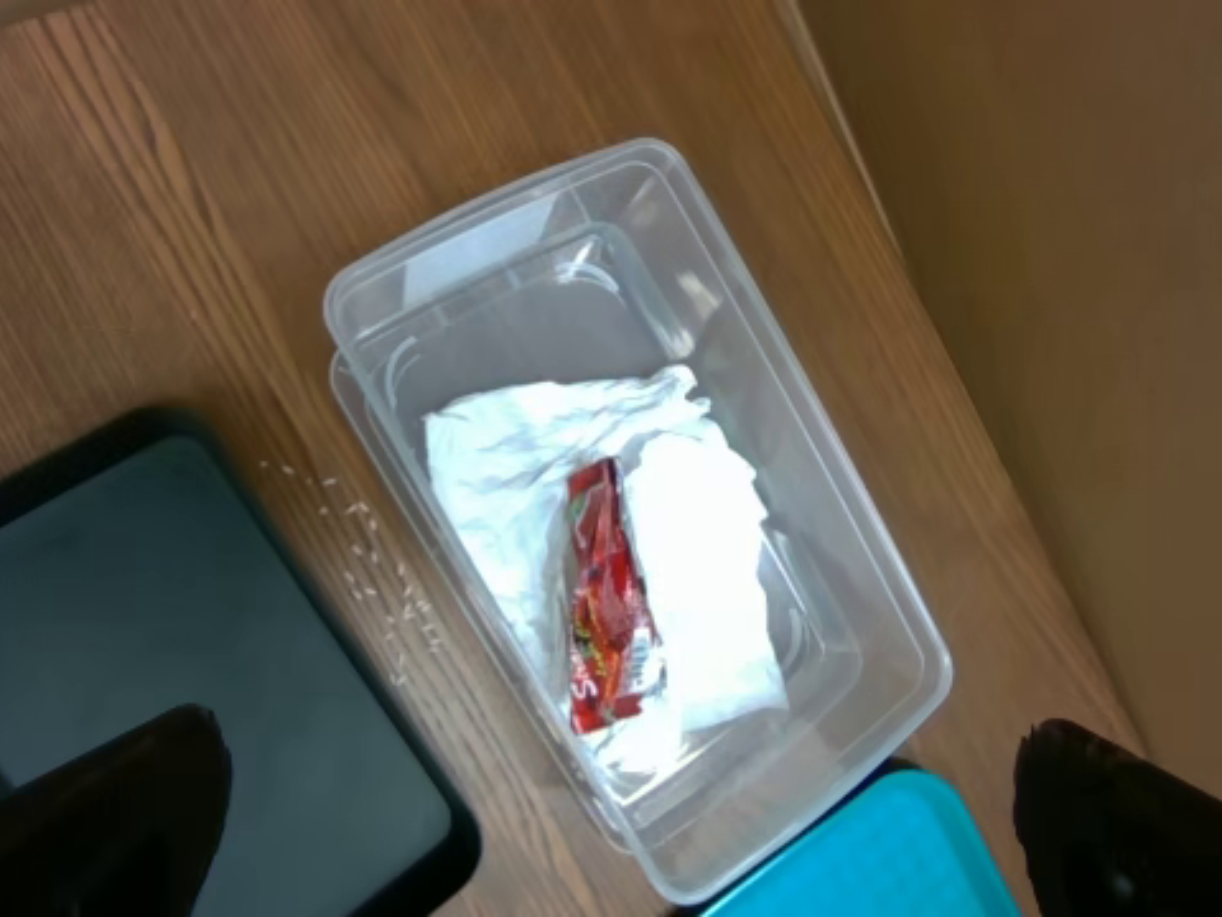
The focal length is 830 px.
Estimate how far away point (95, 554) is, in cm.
38.5
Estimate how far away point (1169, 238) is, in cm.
41.3
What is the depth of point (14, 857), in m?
0.063
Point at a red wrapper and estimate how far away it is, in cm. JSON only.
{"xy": [614, 648], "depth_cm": 41.2}
